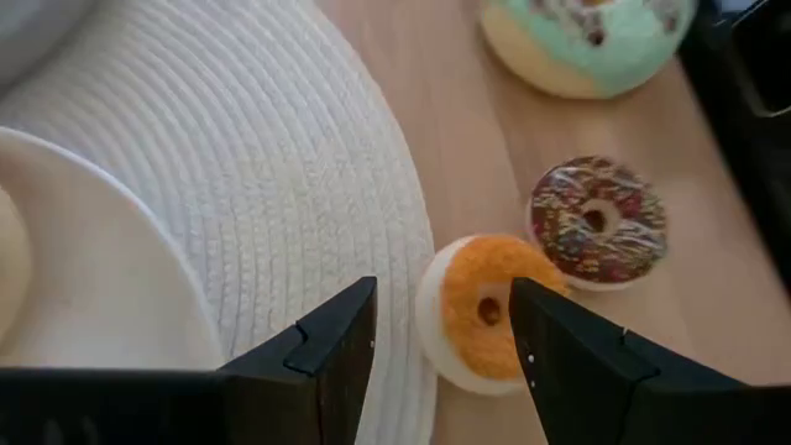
Question: From the wrist camera view, how far is the green iced donut at x=587, y=41 from the fingertips? No need to be exact. Answer in a sentence.
Answer: Right now, the green iced donut at x=587, y=41 is 11 cm from the gripper tips.

Question: From the wrist camera view, how far is the brown sprinkled mini donut at x=597, y=220 from the fingertips? No need to be exact. Answer in a sentence.
Answer: Right now, the brown sprinkled mini donut at x=597, y=220 is 7 cm from the gripper tips.

Question: From the wrist camera view, how far is the orange mini donut at x=485, y=309 from the fingertips? No need to be exact. Answer in a sentence.
Answer: Right now, the orange mini donut at x=485, y=309 is 2 cm from the gripper tips.

